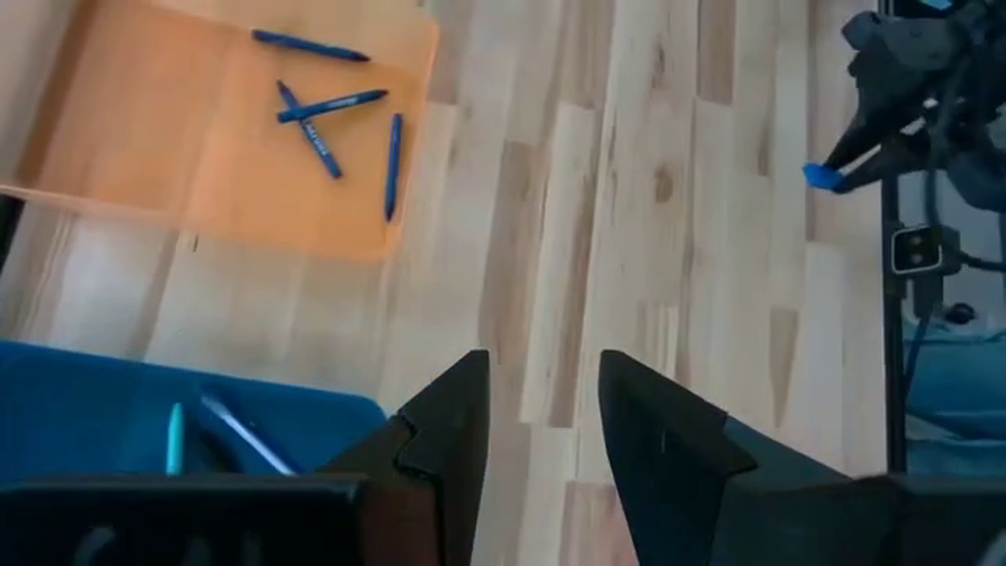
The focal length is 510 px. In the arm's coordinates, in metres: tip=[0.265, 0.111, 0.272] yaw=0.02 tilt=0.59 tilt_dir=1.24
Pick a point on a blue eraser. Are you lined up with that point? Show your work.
Blue eraser: at (822, 178)
Where the gripper would land: (436, 388)
Gap right in the image: about 0.324 m
Gap up in the image: about 0.177 m
Image right, in the arm's axes = (cos(yaw), sin(yaw)) = (cos(0.02), sin(0.02)) = (1.000, 0.020)
Image up, in the arm's axes = (-sin(yaw), cos(yaw)) = (-0.020, 1.000)
Move = gap right * image right + gap up * image up = 0.324 * (1.000, 0.020) + 0.177 * (-0.020, 1.000) = (0.320, 0.183) m
Goal = tip + move = (0.265, 0.111) + (0.320, 0.183) = (0.585, 0.294) m
Distance to move = sqrt(0.320^2 + 0.183^2) = 0.369 m
Lined up (within 0.02 m)? 0.369 >= 0.02, so no
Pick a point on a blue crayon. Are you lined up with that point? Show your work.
Blue crayon: at (294, 115)
Where the gripper would land: (436, 388)
Gap right in the image: about -0.115 m
Gap up in the image: about 0.203 m
Image right, in the arm's axes = (cos(yaw), sin(yaw)) = (cos(0.02), sin(0.02)) = (1.000, 0.020)
Image up, in the arm's axes = (-sin(yaw), cos(yaw)) = (-0.020, 1.000)
Move = gap right * image right + gap up * image up = -0.115 * (1.000, 0.020) + 0.203 * (-0.020, 1.000) = (-0.119, 0.201) m
Goal = tip + move = (0.265, 0.111) + (-0.119, 0.201) = (0.146, 0.312) m
Distance to move = sqrt((-0.119)^2 + 0.201^2) = 0.234 m
Lined up (within 0.02 m)? 0.234 >= 0.02, so no
